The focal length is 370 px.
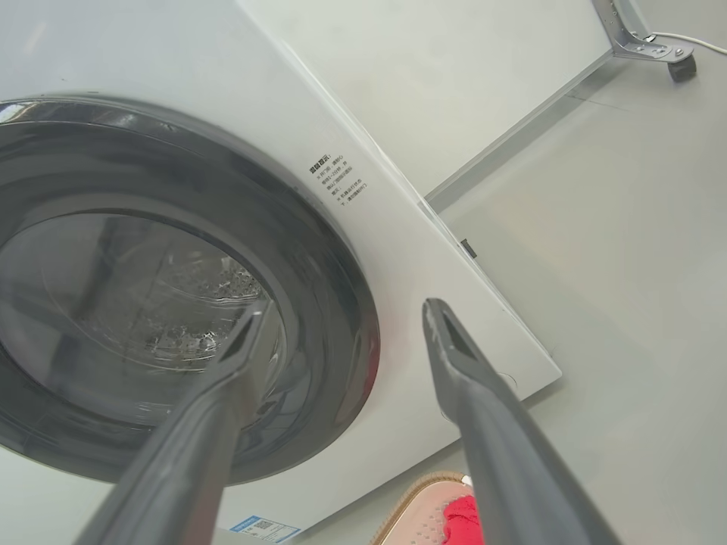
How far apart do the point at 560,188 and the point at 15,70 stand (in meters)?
0.93

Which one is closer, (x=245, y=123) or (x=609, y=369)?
(x=245, y=123)

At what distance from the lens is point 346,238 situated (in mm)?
382

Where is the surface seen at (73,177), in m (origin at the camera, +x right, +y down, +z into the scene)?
(-0.241, -0.079, 0.309)

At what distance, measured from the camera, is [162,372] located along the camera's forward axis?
49.4 centimetres

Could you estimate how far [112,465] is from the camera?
1.526 ft

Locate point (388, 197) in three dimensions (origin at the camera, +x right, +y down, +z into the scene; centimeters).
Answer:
(2.5, -7.4, 37.7)

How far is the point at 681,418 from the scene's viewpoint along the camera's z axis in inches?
16.97

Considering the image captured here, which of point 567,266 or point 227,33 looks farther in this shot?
point 567,266

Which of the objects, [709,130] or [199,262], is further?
[709,130]

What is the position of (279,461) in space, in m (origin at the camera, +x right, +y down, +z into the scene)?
(-0.114, 0.255, 0.481)

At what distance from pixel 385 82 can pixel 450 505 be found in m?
0.88

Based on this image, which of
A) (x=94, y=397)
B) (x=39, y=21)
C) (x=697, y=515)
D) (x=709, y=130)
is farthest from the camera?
(x=709, y=130)

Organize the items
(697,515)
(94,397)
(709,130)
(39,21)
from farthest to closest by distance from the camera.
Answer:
(709,130)
(94,397)
(697,515)
(39,21)

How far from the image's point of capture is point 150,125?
0.964ft

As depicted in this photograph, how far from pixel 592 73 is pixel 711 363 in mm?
914

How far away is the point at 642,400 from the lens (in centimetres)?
47.4

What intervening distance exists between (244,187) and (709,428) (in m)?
0.57

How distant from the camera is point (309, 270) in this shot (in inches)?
14.88

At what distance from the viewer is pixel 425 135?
0.99m

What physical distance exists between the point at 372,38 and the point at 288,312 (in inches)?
28.96

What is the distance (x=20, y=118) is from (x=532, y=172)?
3.290ft

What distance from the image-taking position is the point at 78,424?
45.4cm
